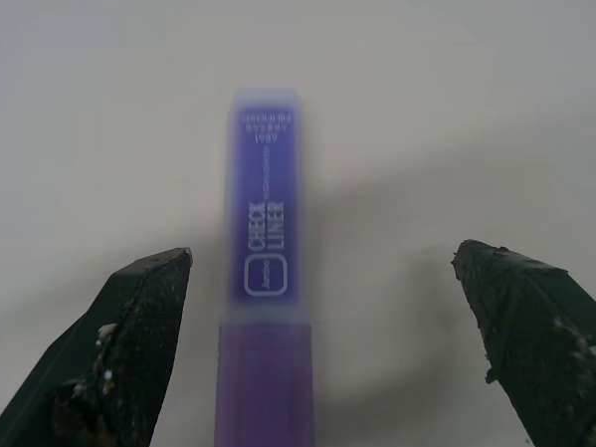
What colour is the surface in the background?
Pale grey or off-white

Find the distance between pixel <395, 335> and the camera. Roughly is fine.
about 11cm

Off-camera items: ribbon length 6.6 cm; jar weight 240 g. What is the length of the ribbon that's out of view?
6.6 cm

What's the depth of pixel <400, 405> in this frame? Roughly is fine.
about 10cm

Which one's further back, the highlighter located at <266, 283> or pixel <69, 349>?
the highlighter located at <266, 283>

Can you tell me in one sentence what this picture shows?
A blue and purple marker labelled "Check Liner" lies on a pale surface between two dark gripper fingers.

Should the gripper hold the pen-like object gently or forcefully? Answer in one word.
Gently

